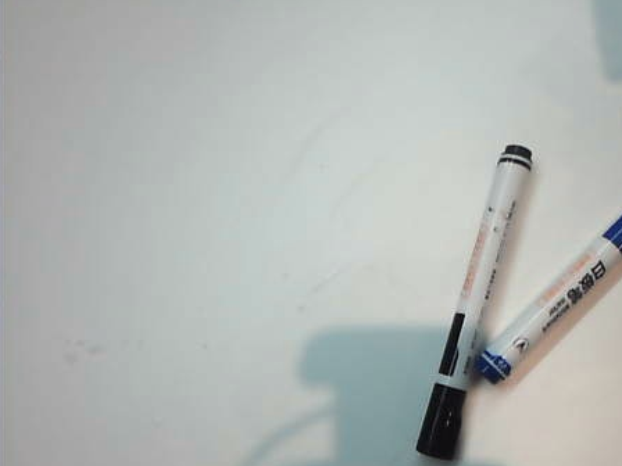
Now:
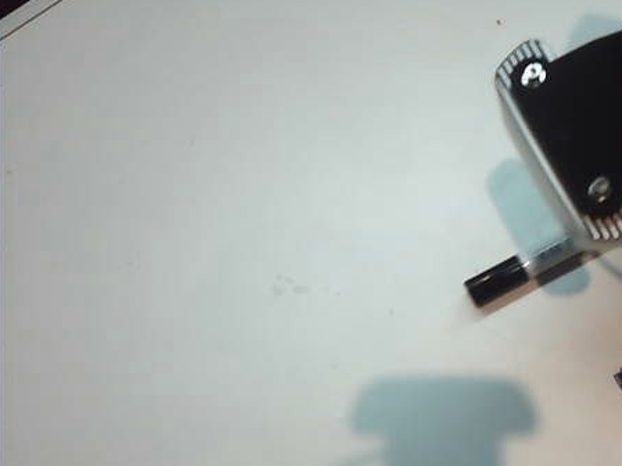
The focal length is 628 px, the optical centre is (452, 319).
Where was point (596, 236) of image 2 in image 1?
moved
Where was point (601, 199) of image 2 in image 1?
moved
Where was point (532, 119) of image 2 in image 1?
moved
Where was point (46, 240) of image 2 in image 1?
out of view
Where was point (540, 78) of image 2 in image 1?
moved
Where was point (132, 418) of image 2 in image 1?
out of view
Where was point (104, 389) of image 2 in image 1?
out of view
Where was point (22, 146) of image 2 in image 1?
out of view
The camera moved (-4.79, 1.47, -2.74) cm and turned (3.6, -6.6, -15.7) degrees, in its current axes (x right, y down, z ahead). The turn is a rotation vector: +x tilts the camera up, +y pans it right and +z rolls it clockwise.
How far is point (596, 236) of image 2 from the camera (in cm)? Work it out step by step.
In image 1: it moved, so can't triangulate
Depth by eye ≈ 19.3 cm
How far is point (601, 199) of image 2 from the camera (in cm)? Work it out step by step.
In image 1: it moved, so can't triangulate
Depth by eye ≈ 19.2 cm
